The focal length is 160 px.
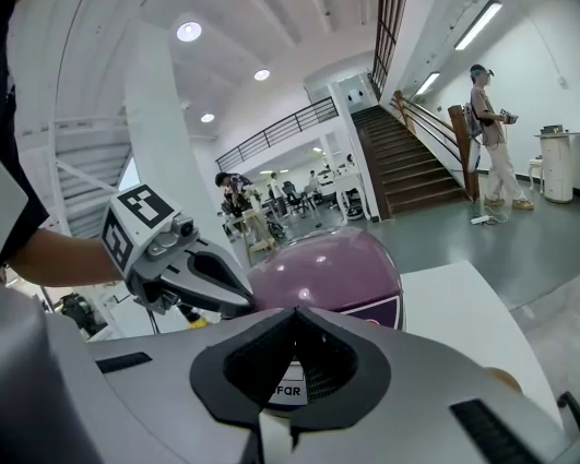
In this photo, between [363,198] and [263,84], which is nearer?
[363,198]

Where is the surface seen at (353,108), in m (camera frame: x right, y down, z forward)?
(2.531, -5.016, 5.446)

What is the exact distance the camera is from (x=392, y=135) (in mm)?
3127

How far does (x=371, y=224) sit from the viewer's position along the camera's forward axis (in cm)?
221.0

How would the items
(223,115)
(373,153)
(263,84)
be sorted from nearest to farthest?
(373,153), (263,84), (223,115)

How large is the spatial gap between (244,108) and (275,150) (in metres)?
2.412

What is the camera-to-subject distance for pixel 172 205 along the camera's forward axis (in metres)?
0.184

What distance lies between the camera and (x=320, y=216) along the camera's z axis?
12.518 ft

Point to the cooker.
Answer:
[321,272]

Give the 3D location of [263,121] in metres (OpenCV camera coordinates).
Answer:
(-1.130, -4.594, 6.062)

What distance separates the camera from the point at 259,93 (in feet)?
18.146

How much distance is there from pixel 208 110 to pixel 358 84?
6279 millimetres

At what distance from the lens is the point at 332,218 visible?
3253 mm

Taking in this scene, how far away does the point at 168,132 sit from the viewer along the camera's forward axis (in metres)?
0.668

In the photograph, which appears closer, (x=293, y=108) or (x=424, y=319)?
(x=424, y=319)

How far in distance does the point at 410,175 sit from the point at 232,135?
7.028 metres

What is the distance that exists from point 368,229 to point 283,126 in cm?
581.4

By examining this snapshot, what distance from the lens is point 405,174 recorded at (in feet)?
7.800
